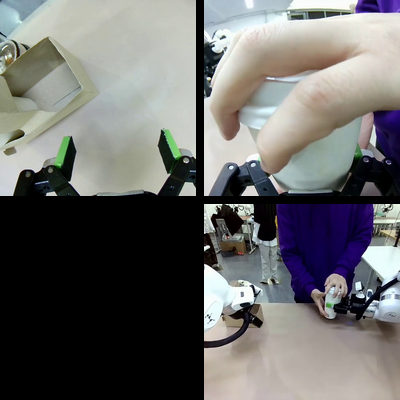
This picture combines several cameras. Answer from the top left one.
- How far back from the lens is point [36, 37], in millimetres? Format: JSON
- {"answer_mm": 287}
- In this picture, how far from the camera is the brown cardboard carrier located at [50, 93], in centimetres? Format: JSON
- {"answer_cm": 26.7}
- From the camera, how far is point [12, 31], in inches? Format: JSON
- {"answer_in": 12.1}
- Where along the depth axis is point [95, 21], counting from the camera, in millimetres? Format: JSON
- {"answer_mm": 261}
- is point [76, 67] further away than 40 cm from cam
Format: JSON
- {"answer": false}
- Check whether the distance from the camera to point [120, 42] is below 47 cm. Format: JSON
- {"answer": true}
